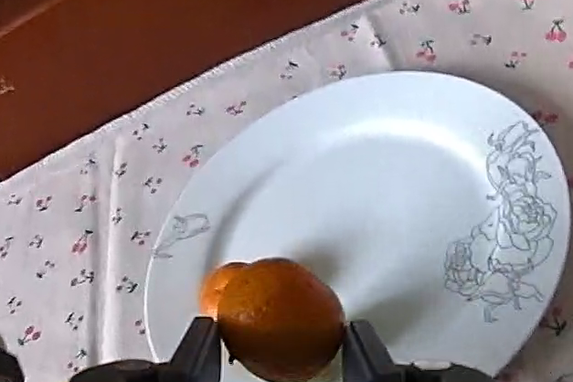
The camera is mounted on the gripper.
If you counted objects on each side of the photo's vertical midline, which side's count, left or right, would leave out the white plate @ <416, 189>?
left
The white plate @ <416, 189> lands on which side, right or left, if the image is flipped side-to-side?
left
